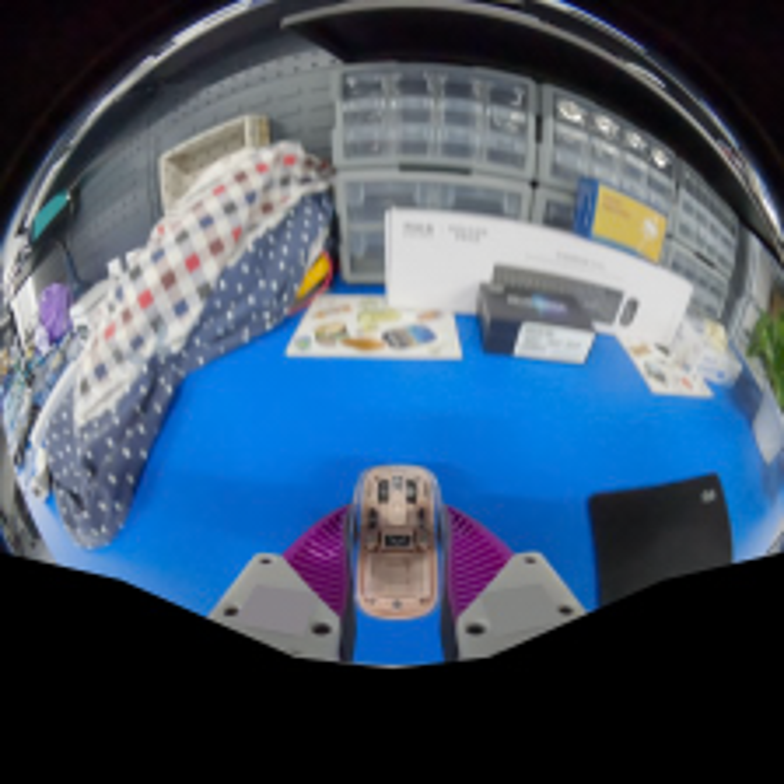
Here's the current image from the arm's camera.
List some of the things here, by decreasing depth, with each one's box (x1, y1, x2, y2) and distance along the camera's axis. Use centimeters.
illustrated paper card: [287, 294, 462, 360], 40.9 cm
clear plastic drawer cabinet: [336, 172, 532, 284], 37.9 cm
white keyboard box: [385, 210, 693, 346], 37.2 cm
checkered cloth: [74, 144, 329, 427], 26.6 cm

